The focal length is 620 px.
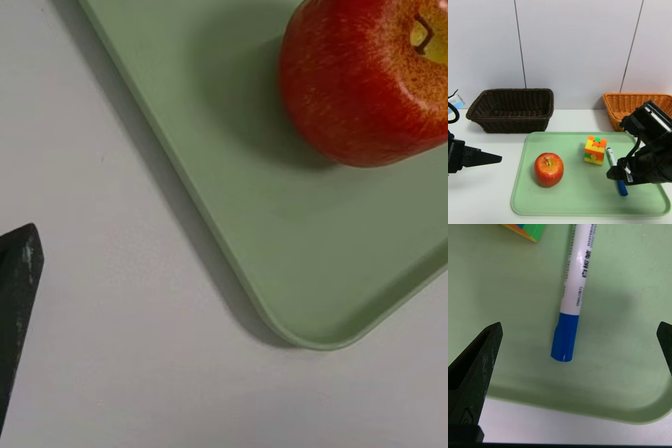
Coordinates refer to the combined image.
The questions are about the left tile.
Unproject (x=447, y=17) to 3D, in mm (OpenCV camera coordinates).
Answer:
(83, -77, 233)

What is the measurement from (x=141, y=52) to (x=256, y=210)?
8.0 cm

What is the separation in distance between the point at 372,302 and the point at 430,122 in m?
0.090

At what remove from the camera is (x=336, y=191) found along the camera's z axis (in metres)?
0.281

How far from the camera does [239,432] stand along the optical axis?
247 millimetres

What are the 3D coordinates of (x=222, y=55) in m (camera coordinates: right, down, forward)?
(-0.001, -0.072, 0.270)

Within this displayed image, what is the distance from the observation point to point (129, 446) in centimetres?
23.0

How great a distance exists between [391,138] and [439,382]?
5.11 inches

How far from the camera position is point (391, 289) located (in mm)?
282

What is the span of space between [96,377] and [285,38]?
0.150 metres

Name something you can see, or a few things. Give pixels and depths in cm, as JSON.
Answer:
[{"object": "apple", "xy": [383, 57], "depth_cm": 21.6}]

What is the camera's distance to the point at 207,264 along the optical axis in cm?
25.4

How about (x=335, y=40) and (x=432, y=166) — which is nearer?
(x=335, y=40)

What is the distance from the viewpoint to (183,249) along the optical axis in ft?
0.825

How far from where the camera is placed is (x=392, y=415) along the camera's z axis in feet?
0.907

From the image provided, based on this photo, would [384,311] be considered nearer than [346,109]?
No

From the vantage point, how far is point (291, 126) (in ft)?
0.910

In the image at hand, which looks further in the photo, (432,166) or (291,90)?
(432,166)
